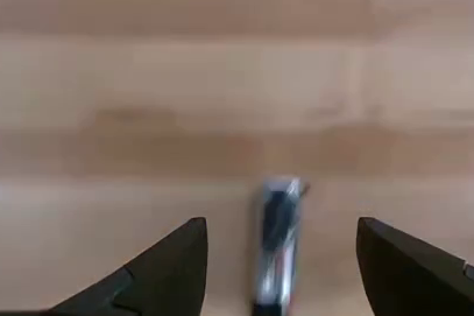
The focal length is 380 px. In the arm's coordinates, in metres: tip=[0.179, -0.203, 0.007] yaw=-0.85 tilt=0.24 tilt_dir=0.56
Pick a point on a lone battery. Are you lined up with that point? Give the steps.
Lone battery: pixel (276, 254)
Spot straight below the gripper: (283, 220)
Gap right in the image ≈ -0.002 m
Gap up in the image ≈ -0.011 m
Image right, in the arm's axes = (cos(yaw), sin(yaw)) = (cos(-0.85), sin(-0.85)) = (0.660, -0.751)
Image up, in the arm's axes = (-sin(yaw), cos(yaw)) = (0.751, 0.660)
Move = gap right × image right + gap up × image up = -0.002 × (0.660, -0.751) + (-0.011) × (0.751, 0.660) = (-0.010, -0.006) m
Goal = tip + move = (0.179, -0.203) + (-0.010, -0.006) = (0.169, -0.209) m
Distance to move = √((-0.010)² + (-0.006)²) = 0.012 m
Lined up (within 0.02 m)? 0.012 < 0.02, so yes
